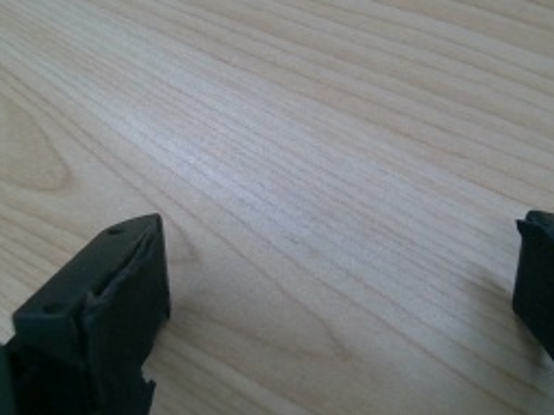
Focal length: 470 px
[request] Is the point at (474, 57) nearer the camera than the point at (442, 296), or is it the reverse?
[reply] the point at (442, 296)
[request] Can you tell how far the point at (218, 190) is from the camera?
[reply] about 13.3 cm
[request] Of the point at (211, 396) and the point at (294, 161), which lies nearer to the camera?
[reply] the point at (211, 396)
